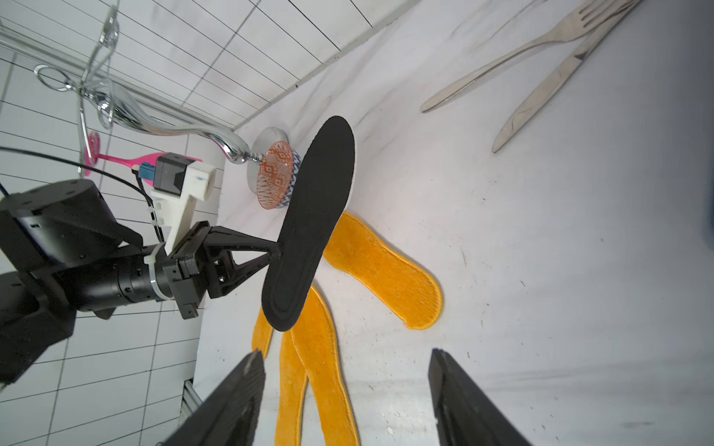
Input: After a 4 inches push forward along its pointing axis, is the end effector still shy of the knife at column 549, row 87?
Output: Yes
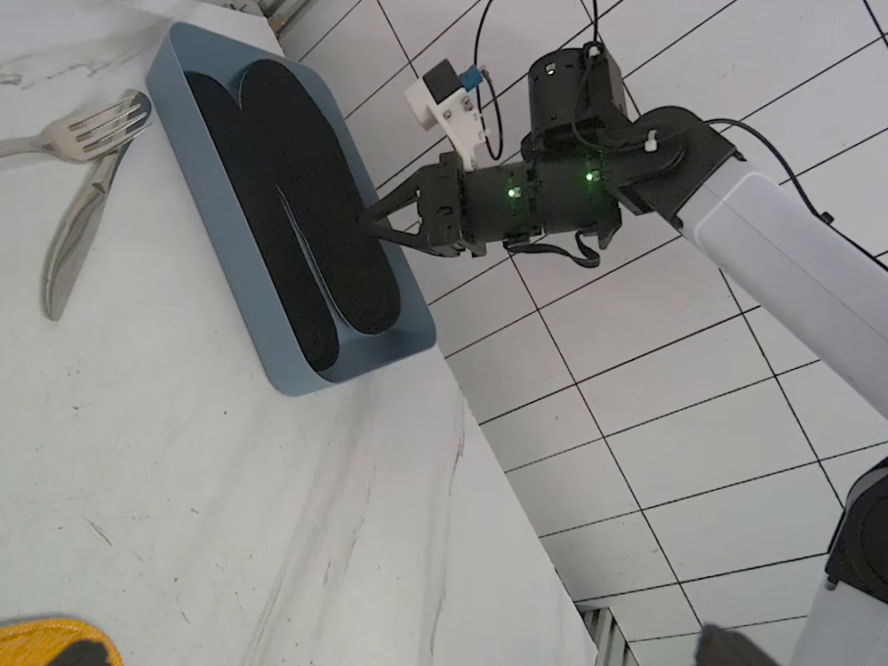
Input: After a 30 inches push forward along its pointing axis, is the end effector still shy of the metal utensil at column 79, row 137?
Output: No
